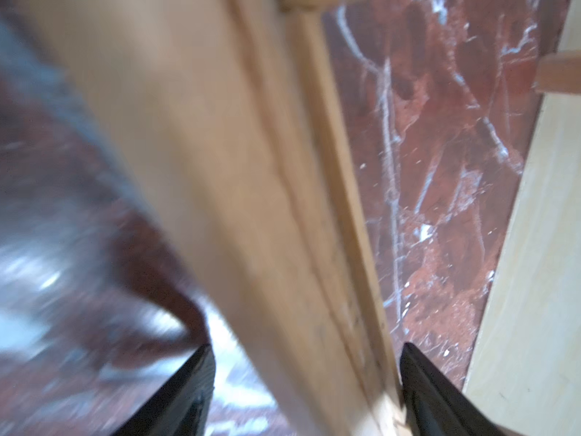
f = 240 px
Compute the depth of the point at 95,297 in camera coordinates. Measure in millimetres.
82mm

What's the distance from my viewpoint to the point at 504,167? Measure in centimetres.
16.2cm

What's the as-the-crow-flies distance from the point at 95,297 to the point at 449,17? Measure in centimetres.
17.7cm

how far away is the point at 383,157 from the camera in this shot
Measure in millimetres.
114mm

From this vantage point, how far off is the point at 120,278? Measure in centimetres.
8.3cm

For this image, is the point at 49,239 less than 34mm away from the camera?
no

